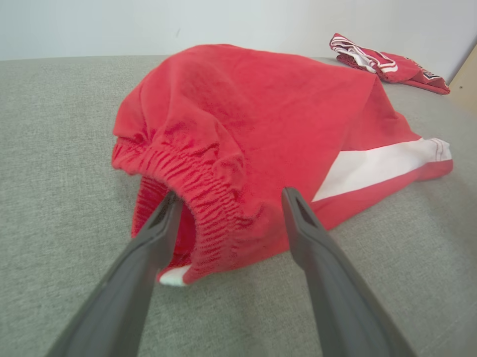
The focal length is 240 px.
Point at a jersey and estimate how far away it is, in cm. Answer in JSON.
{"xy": [388, 62], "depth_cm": 45.4}
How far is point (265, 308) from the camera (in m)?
0.14
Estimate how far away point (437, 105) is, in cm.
40.0
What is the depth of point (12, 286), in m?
0.12
